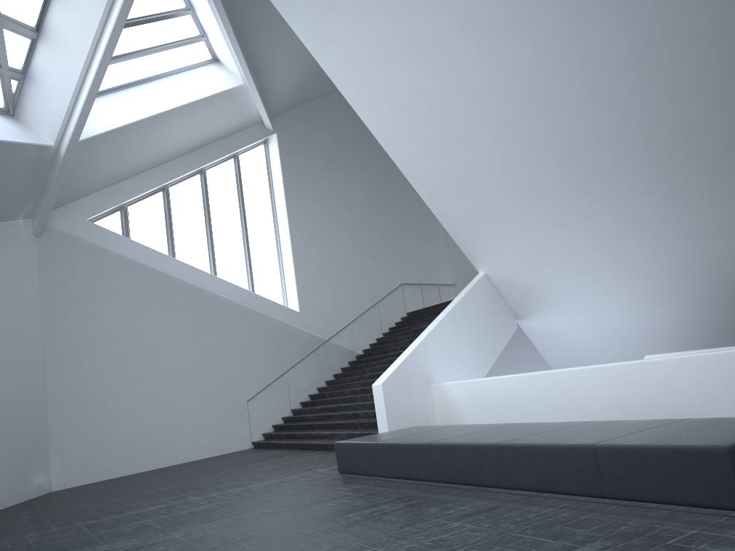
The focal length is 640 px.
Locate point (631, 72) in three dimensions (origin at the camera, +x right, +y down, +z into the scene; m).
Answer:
(3.62, -2.78, 8.82)

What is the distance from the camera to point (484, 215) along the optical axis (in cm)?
1444

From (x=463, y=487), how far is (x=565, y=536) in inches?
80.9

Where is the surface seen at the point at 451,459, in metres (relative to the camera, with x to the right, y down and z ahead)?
(0.91, 1.99, 6.99)

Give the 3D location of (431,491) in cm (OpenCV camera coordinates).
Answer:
(73, 247, 736)

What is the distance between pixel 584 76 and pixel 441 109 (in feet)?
10.4

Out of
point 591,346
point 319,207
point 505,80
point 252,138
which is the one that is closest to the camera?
point 505,80

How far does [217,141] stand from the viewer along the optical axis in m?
18.9

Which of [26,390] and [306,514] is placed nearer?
[306,514]

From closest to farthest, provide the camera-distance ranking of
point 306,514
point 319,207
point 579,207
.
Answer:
point 306,514 < point 579,207 < point 319,207

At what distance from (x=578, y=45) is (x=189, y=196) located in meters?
12.5

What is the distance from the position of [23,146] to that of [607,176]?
1064 cm

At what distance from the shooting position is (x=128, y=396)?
1530 cm

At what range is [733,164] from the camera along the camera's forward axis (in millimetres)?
9212

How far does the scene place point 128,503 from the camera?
10.2 meters

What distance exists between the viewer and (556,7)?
338 inches

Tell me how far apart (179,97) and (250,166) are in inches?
178

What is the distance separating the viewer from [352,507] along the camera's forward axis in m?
7.18

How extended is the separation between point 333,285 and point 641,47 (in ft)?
45.9

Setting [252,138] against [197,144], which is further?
[252,138]

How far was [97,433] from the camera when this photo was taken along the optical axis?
14606 mm

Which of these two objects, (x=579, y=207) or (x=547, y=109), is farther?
(x=579, y=207)

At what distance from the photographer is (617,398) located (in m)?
9.61
